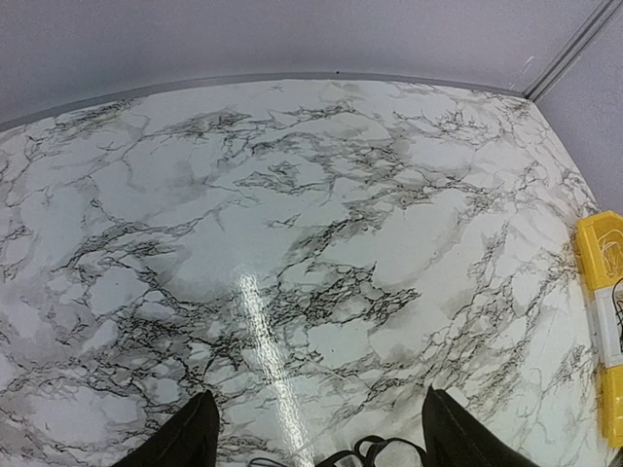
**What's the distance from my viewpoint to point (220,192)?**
31.7 cm

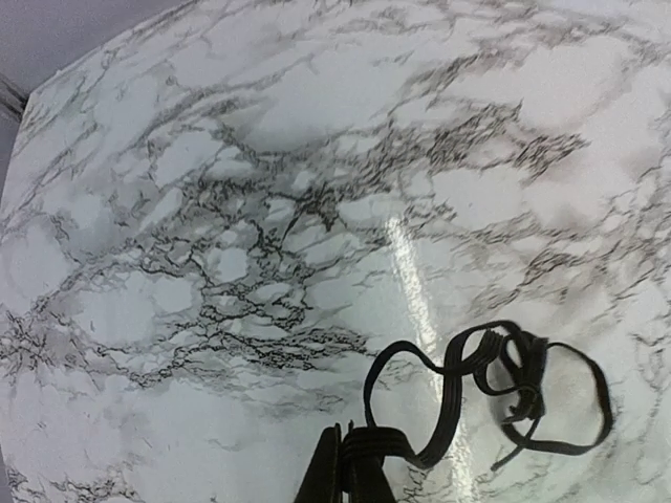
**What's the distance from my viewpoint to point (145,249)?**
21.9 cm

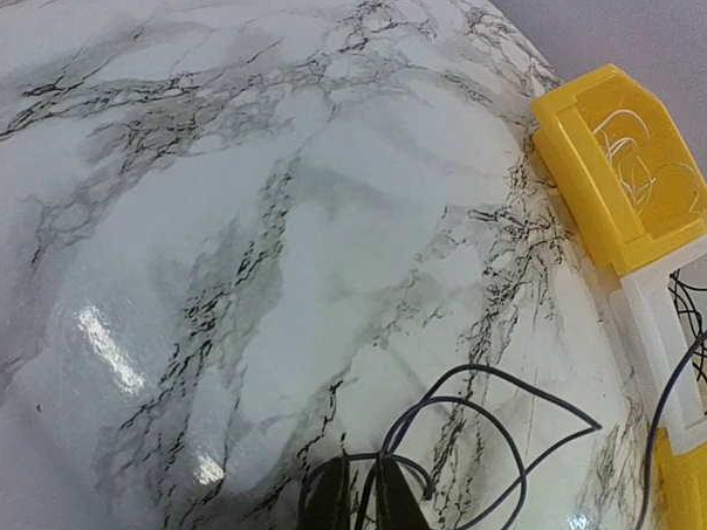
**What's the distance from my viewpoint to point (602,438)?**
17.4 cm

